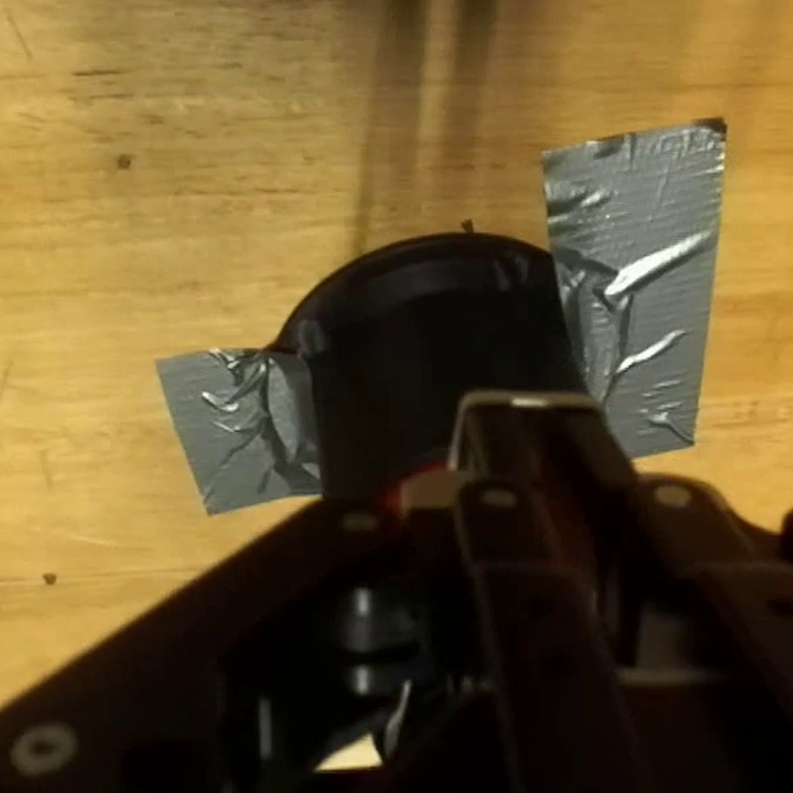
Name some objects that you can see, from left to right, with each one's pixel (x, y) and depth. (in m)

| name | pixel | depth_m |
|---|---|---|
| silver duct tape | [243, 420] | 0.303 |
| black round container | [391, 342] | 0.259 |
| silver duct tape | [633, 219] | 0.271 |

